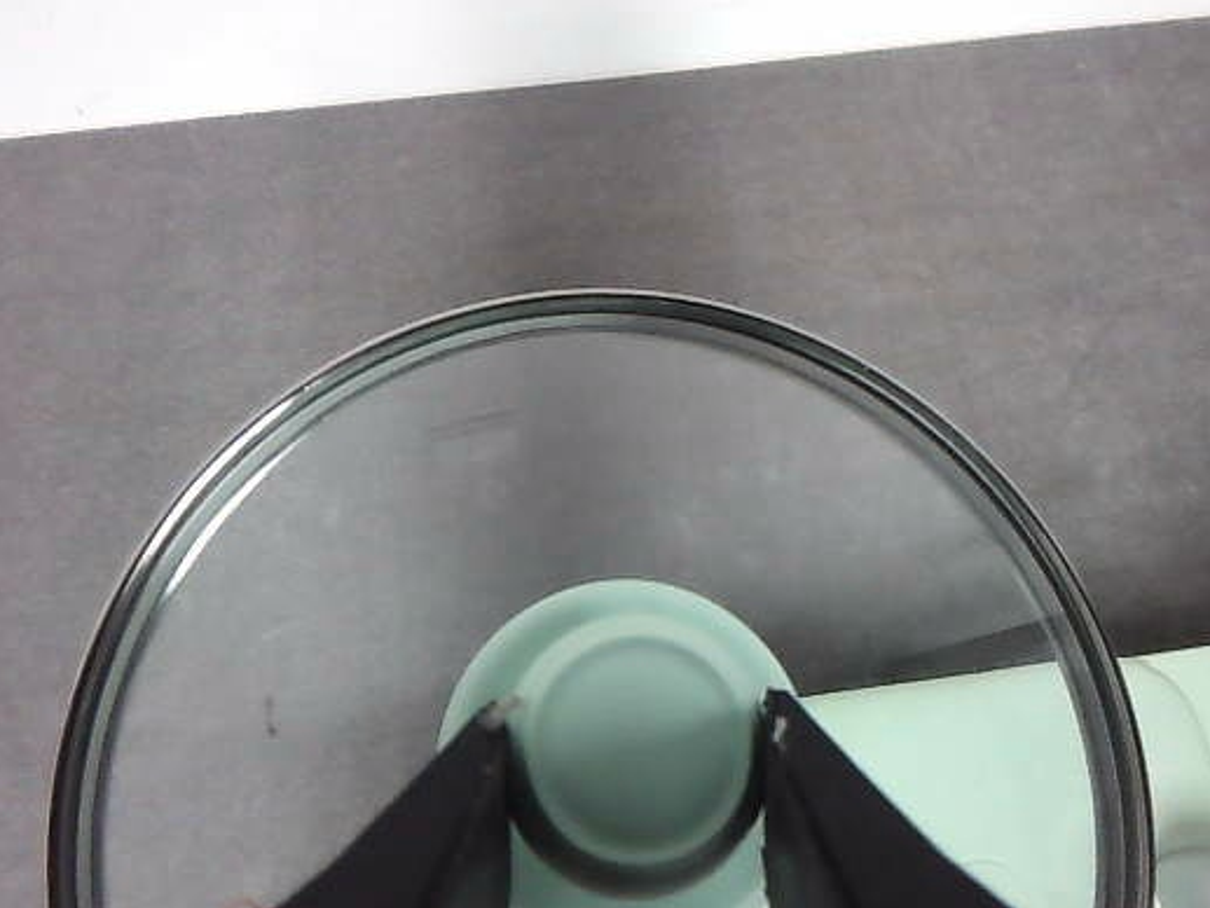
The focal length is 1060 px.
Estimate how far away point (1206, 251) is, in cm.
48.7
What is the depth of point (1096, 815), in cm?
16.6
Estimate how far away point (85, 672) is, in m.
0.16
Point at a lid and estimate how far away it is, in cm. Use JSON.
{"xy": [801, 555], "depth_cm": 41.7}
